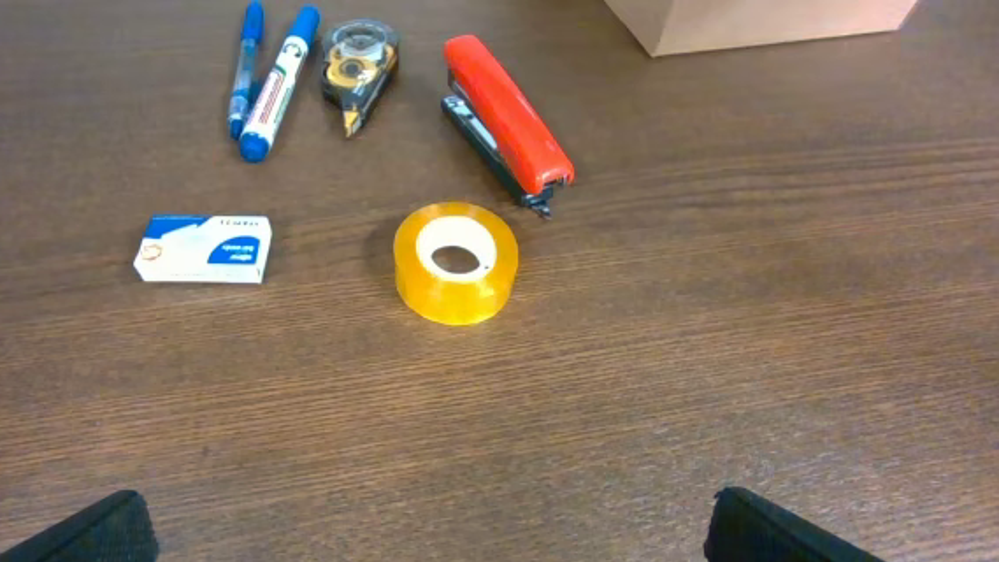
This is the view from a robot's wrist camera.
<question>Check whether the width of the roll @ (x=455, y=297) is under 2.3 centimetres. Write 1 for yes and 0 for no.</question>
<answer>0</answer>
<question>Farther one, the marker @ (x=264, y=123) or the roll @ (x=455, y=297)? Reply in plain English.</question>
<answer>Farther: the marker</answer>
